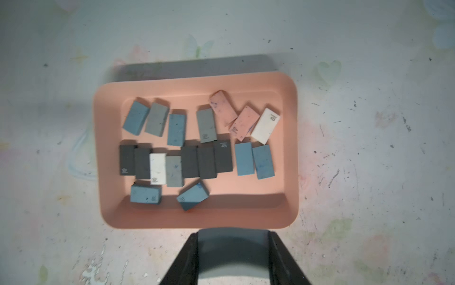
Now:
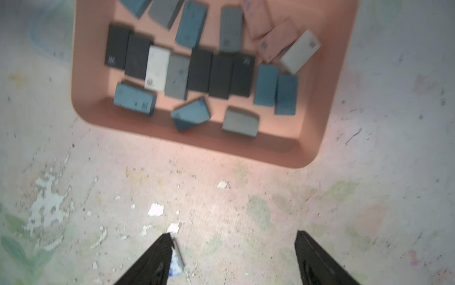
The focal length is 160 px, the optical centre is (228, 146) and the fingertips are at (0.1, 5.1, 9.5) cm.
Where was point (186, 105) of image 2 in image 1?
[188, 189]
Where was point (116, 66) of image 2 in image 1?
[128, 174]
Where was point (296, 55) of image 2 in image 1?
[263, 129]
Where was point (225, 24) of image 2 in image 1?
[201, 123]
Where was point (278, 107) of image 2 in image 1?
[258, 173]
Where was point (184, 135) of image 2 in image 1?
[190, 213]
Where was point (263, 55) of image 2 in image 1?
[236, 137]
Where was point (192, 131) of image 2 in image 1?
[196, 208]
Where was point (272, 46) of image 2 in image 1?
[241, 128]
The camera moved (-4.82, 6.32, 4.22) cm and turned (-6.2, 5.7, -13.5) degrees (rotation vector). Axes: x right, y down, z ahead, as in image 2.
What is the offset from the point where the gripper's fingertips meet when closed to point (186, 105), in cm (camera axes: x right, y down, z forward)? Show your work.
Same point in image 1: (188, 189)
Lens distortion: small, but non-square pixels can throw off triangulation
Estimated depth ≈ 19.9 cm
Right of the camera ≈ -5.3 cm
Down from the camera ≈ -4.8 cm
From the fingertips = (right, down, depth) - fingertips = (-5.3, -4.8, 19.9) - (0.1, 5.1, 9.5) = (-5.4, -9.9, 10.4) cm
Would the fingertips close on that exact spot? no
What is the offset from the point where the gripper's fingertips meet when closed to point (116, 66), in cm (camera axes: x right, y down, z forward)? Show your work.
Same point in image 1: (128, 174)
Lens distortion: small, but non-square pixels can throw off triangulation
Estimated depth ≈ 19.3 cm
Right of the camera ≈ -13.6 cm
Down from the camera ≈ -9.0 cm
From the fingertips = (right, down, depth) - fingertips = (-13.6, -9.0, 19.3) - (0.1, 5.1, 9.5) = (-13.7, -14.1, 9.8) cm
Would the fingertips close on that exact spot? no
